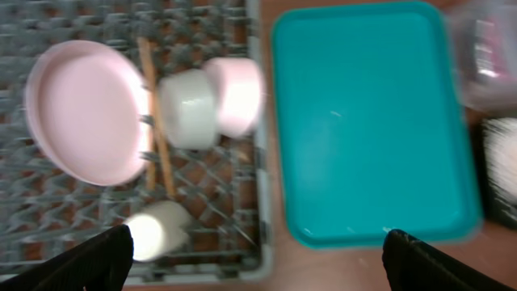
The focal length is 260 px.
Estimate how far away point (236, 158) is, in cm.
44.0
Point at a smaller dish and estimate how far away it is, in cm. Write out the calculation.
Position in the image: (86, 95)
Endpoints: (87, 41), (87, 182)
Span in the image = 182 - 41 = 141 px
True span ~ 17.4 cm
Depth = focal length * true span / span in the image = 260 * 17.4 / 141 = 32.1 cm
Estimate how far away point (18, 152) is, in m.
0.435
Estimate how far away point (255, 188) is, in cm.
43.1
